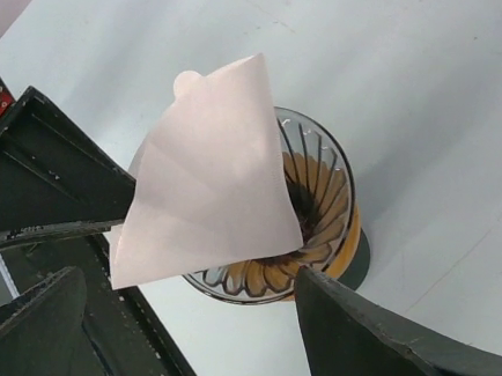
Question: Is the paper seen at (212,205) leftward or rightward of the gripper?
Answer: My answer: right.

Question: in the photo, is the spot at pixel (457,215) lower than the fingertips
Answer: No.

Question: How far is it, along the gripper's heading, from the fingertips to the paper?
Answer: About 2.8 inches.

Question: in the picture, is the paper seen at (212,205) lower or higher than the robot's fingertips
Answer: The paper seen at (212,205) is higher in the picture.

